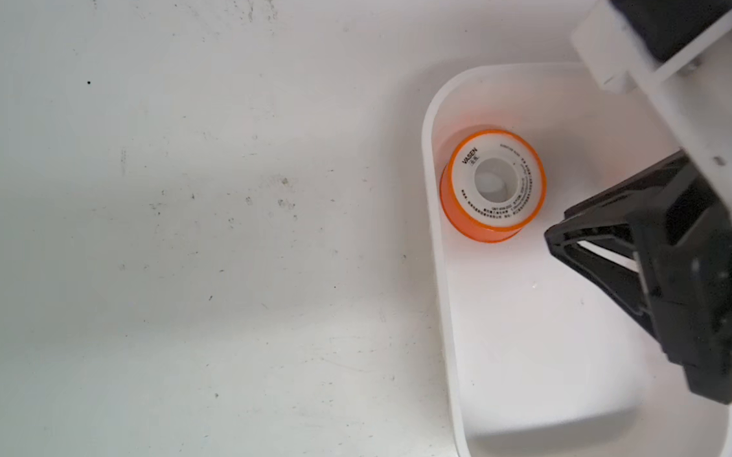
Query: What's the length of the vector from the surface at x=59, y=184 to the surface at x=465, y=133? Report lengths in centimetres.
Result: Around 27.5 cm.
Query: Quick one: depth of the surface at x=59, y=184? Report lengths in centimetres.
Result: Around 31.5 cm.
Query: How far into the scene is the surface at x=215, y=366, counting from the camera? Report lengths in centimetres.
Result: Around 28.6 cm.
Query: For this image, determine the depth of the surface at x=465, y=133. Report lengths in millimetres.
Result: Around 305 mm.
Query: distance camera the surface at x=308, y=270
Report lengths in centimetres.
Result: Around 30.1 cm.
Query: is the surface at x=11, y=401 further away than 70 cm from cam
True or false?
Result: False.
